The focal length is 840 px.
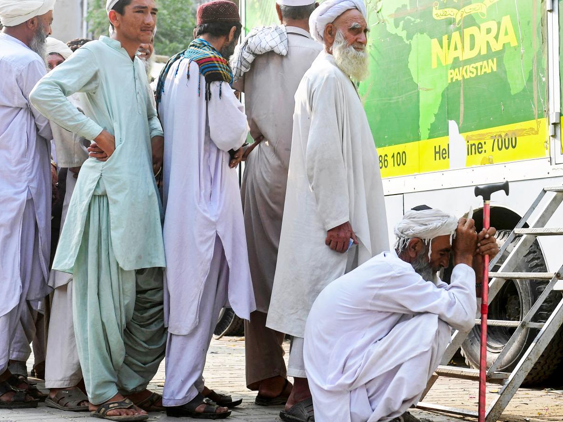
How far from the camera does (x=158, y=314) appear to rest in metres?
4.20

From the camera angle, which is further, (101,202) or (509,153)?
(509,153)

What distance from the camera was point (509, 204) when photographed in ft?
17.9

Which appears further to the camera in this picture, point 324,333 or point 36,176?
point 36,176

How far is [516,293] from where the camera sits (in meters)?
5.93

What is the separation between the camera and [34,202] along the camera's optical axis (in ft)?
14.4

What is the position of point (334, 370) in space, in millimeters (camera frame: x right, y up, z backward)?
(226, -684, -3597)

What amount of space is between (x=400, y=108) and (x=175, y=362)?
295 centimetres

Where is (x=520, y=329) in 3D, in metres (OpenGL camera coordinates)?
(1.29, -0.64, -4.49)

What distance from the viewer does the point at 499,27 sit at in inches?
213

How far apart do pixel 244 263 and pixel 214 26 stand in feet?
4.11

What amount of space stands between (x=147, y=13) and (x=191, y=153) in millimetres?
727

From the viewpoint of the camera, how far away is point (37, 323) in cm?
530

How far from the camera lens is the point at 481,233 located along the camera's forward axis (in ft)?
12.3

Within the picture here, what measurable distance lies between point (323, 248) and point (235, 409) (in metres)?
1.03

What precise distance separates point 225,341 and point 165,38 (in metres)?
16.9

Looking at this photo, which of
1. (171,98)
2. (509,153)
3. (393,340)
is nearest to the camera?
(393,340)

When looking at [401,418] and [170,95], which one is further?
[170,95]

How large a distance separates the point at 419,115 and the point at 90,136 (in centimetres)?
284

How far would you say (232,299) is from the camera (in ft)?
13.7

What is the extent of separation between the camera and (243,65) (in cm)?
475

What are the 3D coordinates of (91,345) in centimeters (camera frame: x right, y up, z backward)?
(-88, -62, -391)

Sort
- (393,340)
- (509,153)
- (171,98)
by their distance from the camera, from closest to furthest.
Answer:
(393,340), (171,98), (509,153)
